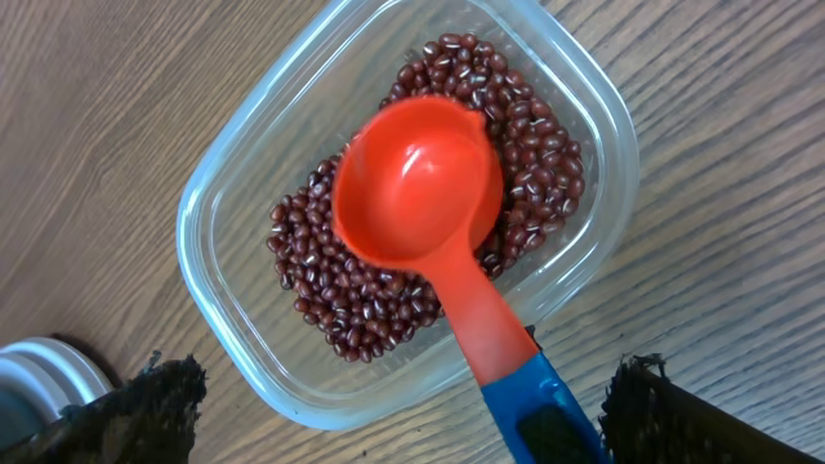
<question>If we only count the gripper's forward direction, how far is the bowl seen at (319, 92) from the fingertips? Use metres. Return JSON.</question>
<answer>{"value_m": 0.085}</answer>
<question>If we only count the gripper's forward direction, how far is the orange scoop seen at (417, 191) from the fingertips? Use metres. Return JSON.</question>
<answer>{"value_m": 0.092}</answer>
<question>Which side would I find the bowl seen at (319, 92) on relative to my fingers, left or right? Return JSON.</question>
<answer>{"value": "left"}</answer>
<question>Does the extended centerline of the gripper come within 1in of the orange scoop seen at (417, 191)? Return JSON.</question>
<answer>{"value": true}</answer>
